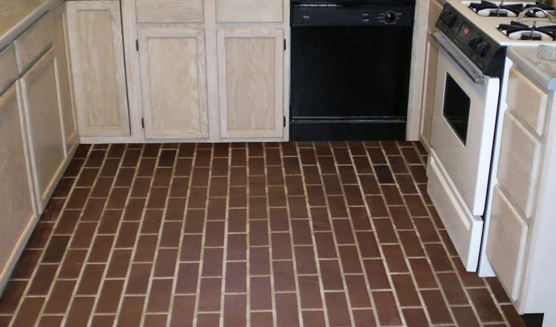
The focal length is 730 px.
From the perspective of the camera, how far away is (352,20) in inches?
154

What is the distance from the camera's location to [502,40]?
8.66 feet

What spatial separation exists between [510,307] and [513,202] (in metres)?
0.42

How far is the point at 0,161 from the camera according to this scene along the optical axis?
275cm

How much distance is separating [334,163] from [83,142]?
4.72 ft

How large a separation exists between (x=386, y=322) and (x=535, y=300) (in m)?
0.52

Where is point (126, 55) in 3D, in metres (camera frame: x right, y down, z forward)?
(-0.83, -0.59, 3.98)

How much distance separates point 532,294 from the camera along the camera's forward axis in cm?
253

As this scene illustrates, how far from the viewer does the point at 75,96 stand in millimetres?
4051

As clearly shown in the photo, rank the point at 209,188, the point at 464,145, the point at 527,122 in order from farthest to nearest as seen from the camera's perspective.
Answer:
1. the point at 209,188
2. the point at 464,145
3. the point at 527,122

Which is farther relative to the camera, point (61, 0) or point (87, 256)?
point (61, 0)

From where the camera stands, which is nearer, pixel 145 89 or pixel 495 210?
pixel 495 210

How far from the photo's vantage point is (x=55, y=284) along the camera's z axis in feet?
9.42

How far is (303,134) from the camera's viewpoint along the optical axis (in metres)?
4.19

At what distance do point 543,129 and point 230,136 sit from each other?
2.16m

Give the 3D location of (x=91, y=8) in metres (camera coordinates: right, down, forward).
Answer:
(-0.99, -0.82, 3.87)

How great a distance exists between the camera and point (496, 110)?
268 cm

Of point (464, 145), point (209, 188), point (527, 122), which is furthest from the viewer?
point (209, 188)

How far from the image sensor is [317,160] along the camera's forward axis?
3.96m

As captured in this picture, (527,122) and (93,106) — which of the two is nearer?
(527,122)

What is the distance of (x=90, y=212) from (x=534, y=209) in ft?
6.56

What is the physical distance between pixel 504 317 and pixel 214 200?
4.83 ft

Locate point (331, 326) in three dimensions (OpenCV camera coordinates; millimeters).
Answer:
(194, 585, 2631)
